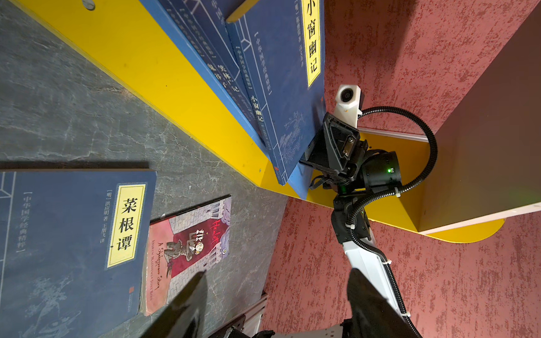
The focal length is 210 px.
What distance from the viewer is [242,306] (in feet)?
2.171

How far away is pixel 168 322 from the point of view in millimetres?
69

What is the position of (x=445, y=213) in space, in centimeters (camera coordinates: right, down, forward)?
(27.9, 6.6, 32.4)

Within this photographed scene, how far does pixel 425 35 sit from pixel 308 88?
1.379 feet

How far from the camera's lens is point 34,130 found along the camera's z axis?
0.605 ft

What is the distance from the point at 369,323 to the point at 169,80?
303 millimetres

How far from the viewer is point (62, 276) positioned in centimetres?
21.6

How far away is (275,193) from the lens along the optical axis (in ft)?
2.428

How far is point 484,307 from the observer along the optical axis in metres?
0.655

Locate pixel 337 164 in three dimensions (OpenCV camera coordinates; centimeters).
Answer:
(9.2, -0.6, 28.6)

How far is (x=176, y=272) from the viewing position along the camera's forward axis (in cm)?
36.2

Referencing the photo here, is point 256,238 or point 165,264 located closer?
point 165,264

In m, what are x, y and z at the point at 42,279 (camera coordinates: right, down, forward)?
(-0.209, 0.095, 0.203)

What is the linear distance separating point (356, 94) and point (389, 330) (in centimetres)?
32.5

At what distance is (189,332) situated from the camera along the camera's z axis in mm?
80

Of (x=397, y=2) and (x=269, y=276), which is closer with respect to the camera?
(x=397, y=2)

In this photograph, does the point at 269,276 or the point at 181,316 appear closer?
the point at 181,316

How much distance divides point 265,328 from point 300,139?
0.853 meters

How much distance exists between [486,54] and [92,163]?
0.734 meters

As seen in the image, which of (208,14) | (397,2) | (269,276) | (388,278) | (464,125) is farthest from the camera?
(269,276)

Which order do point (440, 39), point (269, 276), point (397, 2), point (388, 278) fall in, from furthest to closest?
point (269, 276) → point (440, 39) → point (397, 2) → point (388, 278)

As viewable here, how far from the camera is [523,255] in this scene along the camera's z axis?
2.149 ft

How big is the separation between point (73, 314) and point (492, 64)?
0.575 m
